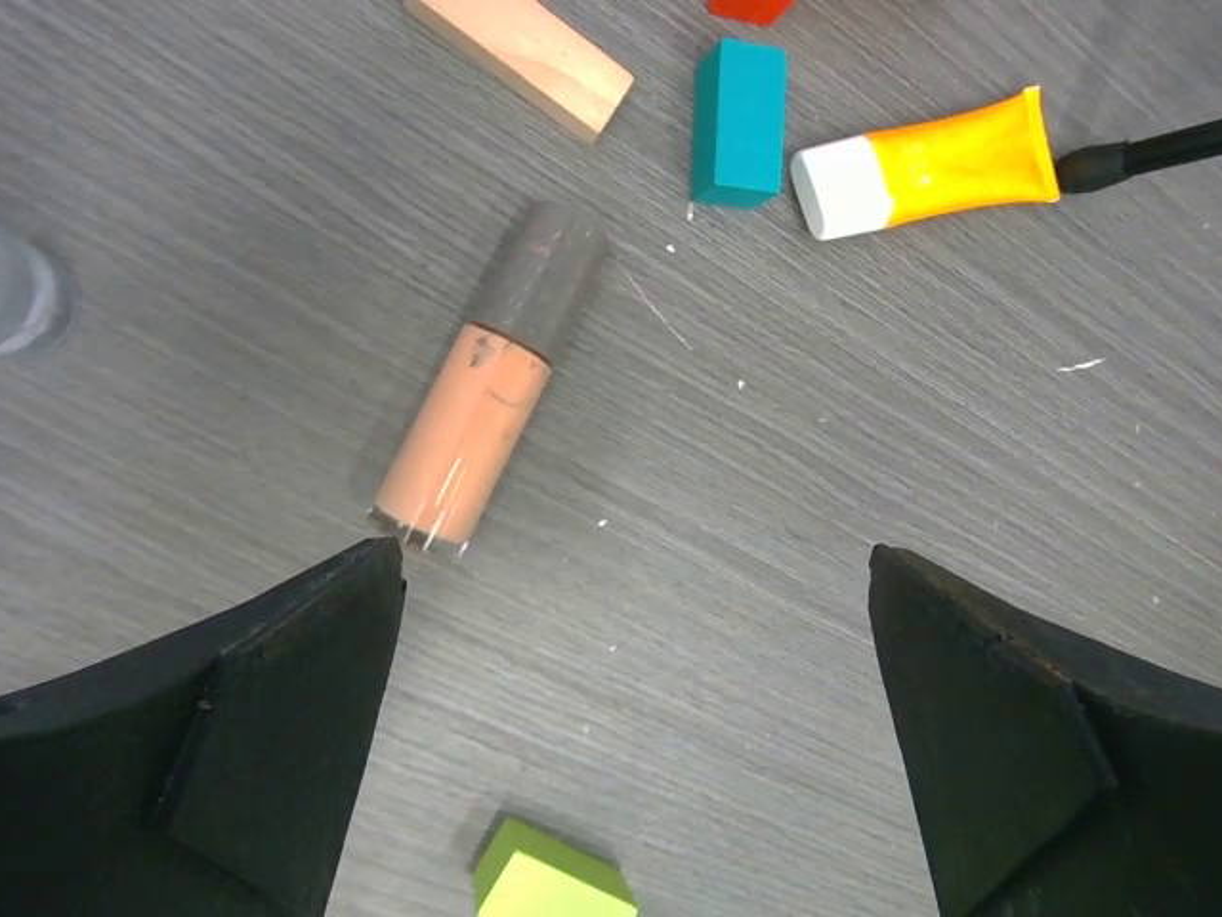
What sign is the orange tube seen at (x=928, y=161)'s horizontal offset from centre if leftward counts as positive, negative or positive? Negative.
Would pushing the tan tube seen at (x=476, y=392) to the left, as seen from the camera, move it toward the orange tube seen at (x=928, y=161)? No.
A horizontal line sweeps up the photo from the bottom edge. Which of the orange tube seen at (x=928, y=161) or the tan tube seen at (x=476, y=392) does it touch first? The tan tube.
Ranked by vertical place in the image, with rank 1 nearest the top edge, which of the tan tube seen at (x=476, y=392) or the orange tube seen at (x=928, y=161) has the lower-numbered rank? The orange tube.
